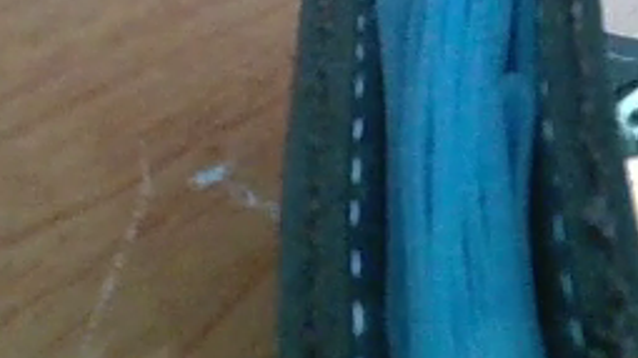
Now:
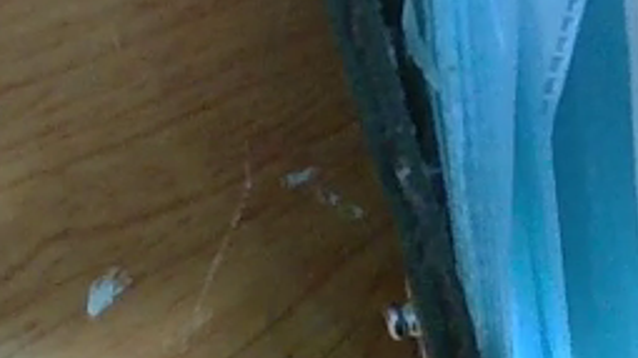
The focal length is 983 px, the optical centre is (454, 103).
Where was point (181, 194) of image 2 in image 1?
[59, 206]
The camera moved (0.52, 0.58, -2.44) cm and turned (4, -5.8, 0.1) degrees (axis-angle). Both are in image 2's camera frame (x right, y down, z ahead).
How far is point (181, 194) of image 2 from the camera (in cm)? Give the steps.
In image 1: (59, 206)
Lens distortion: small
With the camera's turn undone = (59, 206) rotated by (-4, 5.8, -0.1) degrees = (168, 272)
Parallax in y = 272 − 194 = 78 px
Pixels from centre = 272 − 103 = 169 px
Depth = (focal length × move down − pixels from centre × move ahead) / parallax = (983 × 0.58 − 169 × (-2.44)) / 78 = (570.14 − (-412.36)) / 78 = 982.5 / 78 = 12.6 cm
